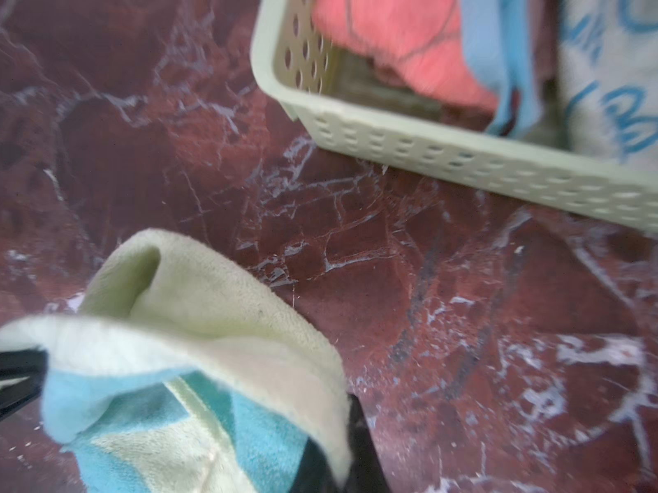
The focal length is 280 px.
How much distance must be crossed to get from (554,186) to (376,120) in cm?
10.3

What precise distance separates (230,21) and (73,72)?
0.440 ft

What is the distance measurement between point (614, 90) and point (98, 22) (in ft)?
1.21

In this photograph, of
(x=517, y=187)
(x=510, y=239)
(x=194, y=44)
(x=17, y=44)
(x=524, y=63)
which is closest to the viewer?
(x=524, y=63)

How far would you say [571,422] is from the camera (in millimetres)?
177

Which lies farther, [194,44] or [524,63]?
[194,44]

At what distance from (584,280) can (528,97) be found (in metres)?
0.13

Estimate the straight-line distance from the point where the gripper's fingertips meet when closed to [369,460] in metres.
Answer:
0.03

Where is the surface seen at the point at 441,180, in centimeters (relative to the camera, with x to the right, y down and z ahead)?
(7.8, -4.2, 19.0)

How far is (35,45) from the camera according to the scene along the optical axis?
0.23m

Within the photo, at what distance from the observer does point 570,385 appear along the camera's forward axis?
177mm

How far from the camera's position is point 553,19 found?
15.5 centimetres

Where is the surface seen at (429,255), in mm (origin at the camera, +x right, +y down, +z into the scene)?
(69, 6, 190)

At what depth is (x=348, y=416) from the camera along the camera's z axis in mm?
80

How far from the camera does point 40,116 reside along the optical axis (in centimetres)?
23.1

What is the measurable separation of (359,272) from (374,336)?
0.04 metres

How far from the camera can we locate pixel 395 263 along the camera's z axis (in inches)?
7.60

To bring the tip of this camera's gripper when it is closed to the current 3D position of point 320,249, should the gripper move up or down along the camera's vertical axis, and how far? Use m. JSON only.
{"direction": "up", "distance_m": 0.049}

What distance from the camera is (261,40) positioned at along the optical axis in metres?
0.12

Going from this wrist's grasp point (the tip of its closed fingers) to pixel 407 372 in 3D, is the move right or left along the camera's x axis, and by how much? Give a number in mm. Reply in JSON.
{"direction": "right", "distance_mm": 53}

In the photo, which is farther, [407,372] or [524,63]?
[407,372]

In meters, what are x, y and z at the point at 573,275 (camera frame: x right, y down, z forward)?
(0.160, 0.018, 0.178)

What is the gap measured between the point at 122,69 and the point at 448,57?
242mm

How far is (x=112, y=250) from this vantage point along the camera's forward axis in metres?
0.22

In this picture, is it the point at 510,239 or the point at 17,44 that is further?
the point at 17,44

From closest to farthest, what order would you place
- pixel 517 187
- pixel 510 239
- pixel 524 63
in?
1. pixel 524 63
2. pixel 517 187
3. pixel 510 239

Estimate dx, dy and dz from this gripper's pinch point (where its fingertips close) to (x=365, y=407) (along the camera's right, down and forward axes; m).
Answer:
(0.025, 0.054, 0.099)
